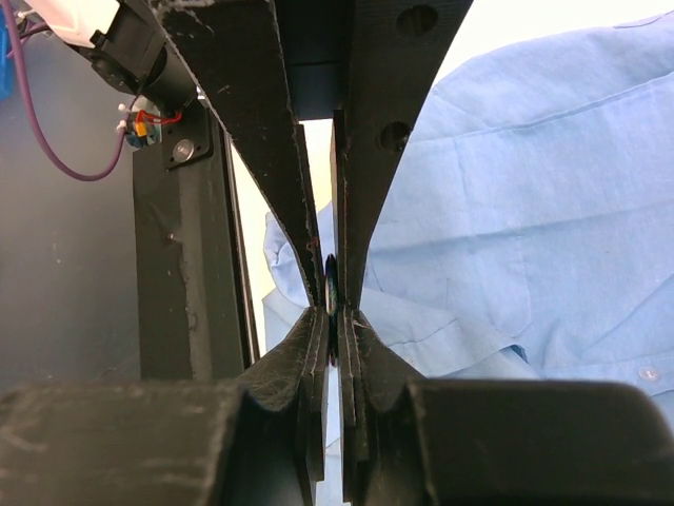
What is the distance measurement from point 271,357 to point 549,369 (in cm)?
28.7

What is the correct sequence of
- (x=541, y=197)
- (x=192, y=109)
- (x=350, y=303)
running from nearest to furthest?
(x=350, y=303) → (x=541, y=197) → (x=192, y=109)

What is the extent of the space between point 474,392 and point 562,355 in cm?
33.1

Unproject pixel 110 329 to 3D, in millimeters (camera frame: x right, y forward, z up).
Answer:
(-270, 495, -94)

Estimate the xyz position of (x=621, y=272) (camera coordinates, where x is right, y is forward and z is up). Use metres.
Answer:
(0.219, 0.314, -0.016)

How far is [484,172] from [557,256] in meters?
0.092

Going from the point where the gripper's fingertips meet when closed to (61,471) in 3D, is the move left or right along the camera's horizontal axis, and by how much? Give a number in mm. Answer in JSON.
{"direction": "left", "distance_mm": 16}

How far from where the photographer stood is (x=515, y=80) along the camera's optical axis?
380mm

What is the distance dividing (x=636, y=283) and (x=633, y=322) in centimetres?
2.9

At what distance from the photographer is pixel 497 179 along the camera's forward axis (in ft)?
1.168

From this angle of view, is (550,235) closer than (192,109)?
Yes

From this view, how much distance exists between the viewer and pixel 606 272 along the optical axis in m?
0.318

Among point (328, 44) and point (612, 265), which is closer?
point (328, 44)

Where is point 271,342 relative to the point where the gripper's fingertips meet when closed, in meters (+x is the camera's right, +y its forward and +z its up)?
(-0.061, 0.265, -0.072)

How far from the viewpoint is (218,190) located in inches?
18.93

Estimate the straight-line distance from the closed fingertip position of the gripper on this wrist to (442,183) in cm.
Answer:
25.1

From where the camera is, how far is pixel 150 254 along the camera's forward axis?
0.497 m

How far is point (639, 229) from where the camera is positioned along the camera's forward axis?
0.314 meters

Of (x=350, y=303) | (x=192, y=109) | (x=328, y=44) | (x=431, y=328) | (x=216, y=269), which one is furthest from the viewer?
(x=192, y=109)

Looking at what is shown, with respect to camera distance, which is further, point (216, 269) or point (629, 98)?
point (216, 269)

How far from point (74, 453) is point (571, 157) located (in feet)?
1.279

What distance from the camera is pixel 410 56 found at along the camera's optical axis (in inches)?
3.42

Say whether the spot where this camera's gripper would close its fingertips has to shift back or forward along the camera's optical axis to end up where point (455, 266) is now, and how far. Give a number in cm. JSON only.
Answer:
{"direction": "forward", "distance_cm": 20.5}

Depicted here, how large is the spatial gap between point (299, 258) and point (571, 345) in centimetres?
27.2

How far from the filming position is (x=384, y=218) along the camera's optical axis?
367 millimetres

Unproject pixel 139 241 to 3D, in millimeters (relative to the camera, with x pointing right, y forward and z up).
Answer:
(-240, 507, 12)

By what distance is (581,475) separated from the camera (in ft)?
0.094
